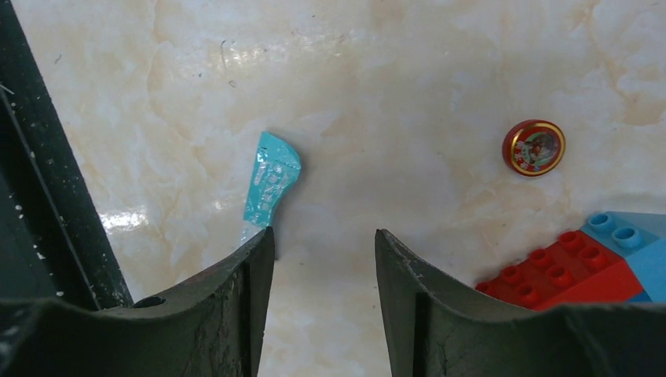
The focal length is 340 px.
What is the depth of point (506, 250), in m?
0.177
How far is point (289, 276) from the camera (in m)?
0.189
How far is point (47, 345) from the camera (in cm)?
3.3
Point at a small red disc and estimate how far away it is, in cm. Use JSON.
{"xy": [532, 147], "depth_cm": 15.3}
